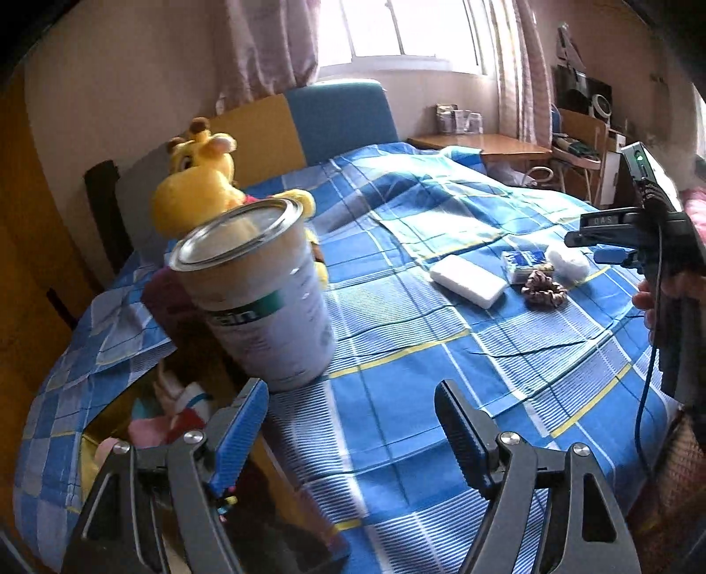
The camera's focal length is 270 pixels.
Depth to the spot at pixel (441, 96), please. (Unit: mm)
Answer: 1054 mm
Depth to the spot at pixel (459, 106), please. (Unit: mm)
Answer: 1099 mm
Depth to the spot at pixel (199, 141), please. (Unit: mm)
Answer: 233 mm
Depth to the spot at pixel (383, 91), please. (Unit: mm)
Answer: 798 mm
